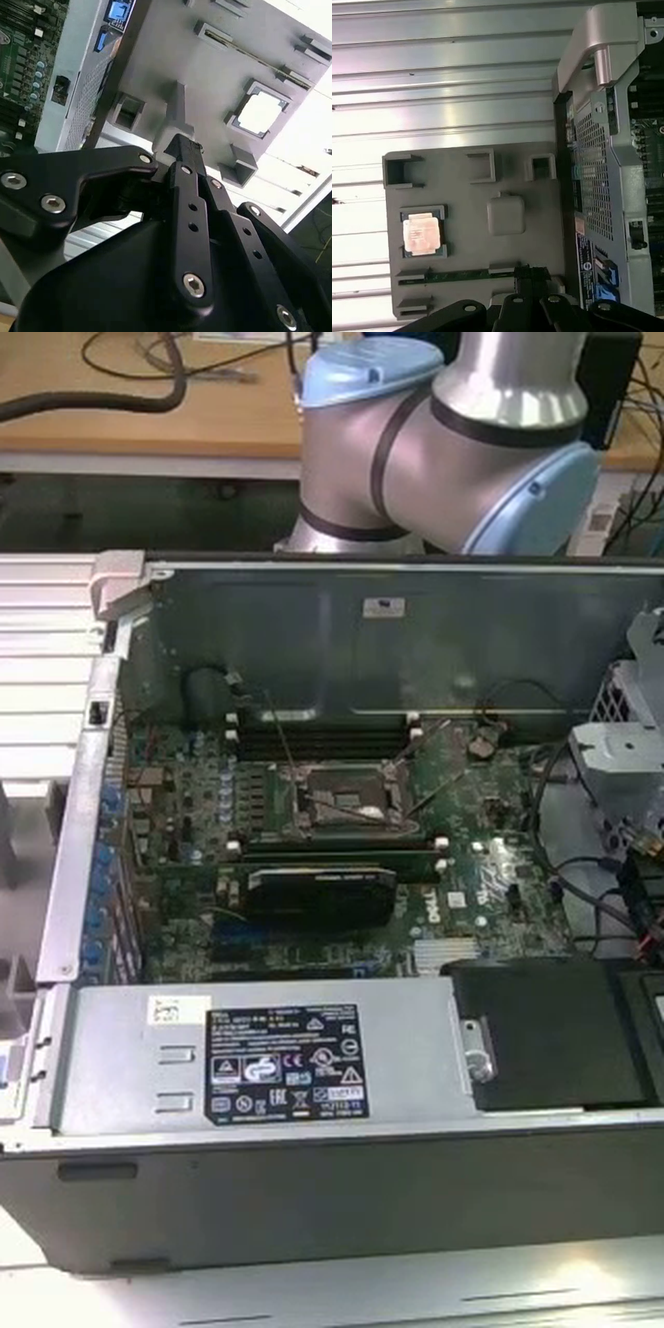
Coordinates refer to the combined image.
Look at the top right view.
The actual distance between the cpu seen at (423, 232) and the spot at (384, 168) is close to 8.8 centimeters.
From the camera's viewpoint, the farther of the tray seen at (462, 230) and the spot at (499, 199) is the tray seen at (462, 230).
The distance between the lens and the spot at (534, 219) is 35.9 centimeters.
